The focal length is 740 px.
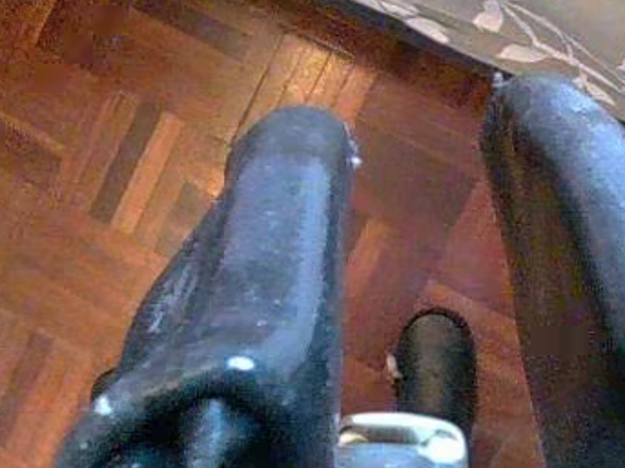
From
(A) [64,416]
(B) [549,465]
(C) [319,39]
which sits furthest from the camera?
(A) [64,416]

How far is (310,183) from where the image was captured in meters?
0.072

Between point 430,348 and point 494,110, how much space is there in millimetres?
580

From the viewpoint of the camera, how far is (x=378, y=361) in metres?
0.718

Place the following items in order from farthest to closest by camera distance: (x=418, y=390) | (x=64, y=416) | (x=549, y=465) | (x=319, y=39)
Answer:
(x=64, y=416) > (x=319, y=39) > (x=418, y=390) > (x=549, y=465)

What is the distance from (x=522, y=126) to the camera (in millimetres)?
82

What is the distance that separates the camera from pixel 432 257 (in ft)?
2.297

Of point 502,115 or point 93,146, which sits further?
point 93,146

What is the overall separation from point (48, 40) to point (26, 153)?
12.1cm

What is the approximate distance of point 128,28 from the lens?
774 millimetres

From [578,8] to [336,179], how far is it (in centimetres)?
34.8

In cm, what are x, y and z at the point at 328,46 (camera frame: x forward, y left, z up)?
(71.7, -1.7, 18.6)

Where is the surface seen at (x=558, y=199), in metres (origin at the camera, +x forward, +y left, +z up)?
(0.070, -0.024, 0.003)

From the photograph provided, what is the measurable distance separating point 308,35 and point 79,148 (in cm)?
27.1

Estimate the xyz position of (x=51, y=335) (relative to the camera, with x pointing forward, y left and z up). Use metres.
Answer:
(0.807, 0.269, -0.106)

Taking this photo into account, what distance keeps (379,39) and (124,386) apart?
2.217 feet

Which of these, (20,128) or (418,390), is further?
(20,128)

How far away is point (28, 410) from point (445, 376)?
45.4 cm

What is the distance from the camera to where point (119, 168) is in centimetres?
78.3

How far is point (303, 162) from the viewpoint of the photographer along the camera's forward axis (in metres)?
0.075

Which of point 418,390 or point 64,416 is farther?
point 64,416

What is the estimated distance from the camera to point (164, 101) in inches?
30.21

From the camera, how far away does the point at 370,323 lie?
28.31 inches
